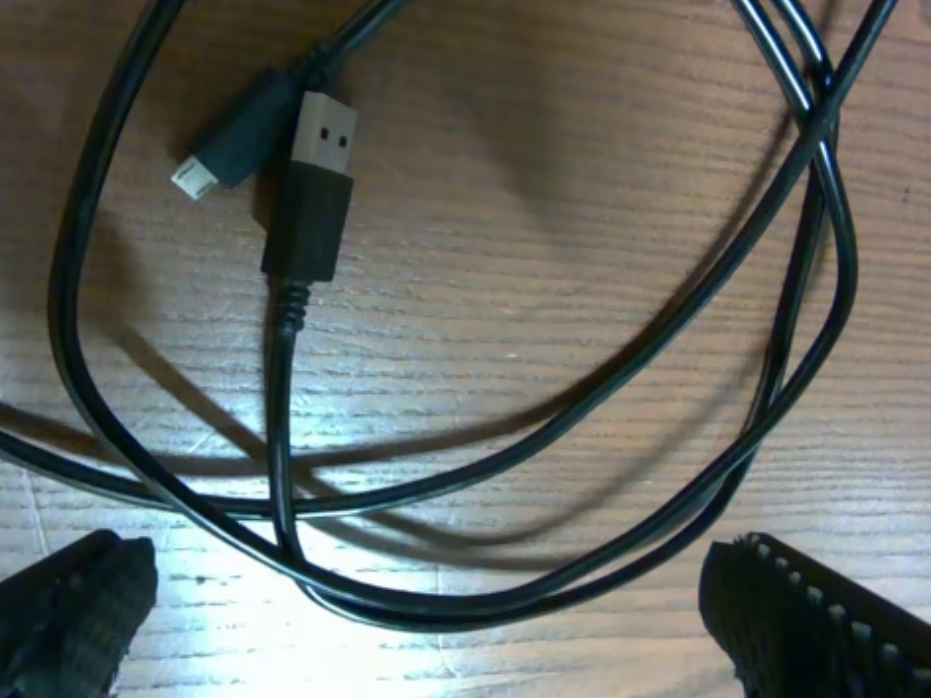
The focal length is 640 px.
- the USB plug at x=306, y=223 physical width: 1.3 cm.
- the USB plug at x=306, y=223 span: 3.4 cm.
